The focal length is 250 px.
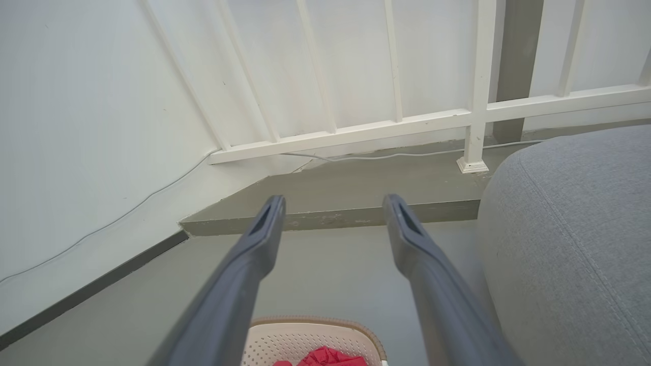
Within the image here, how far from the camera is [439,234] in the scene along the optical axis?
638mm

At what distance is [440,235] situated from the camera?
63.5 centimetres
